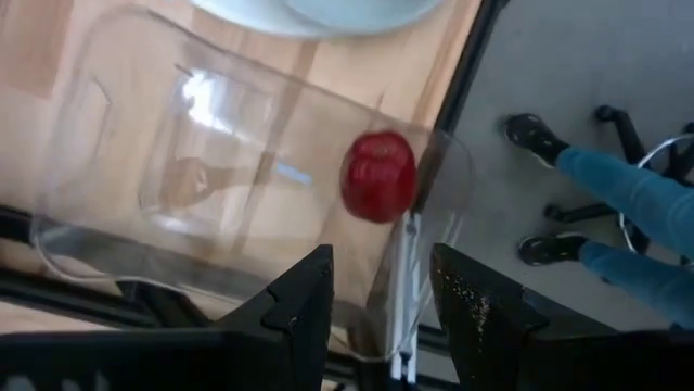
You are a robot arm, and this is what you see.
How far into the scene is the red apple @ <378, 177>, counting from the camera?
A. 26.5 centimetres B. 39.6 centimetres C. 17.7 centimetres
A
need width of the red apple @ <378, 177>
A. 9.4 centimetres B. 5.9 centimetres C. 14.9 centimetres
B
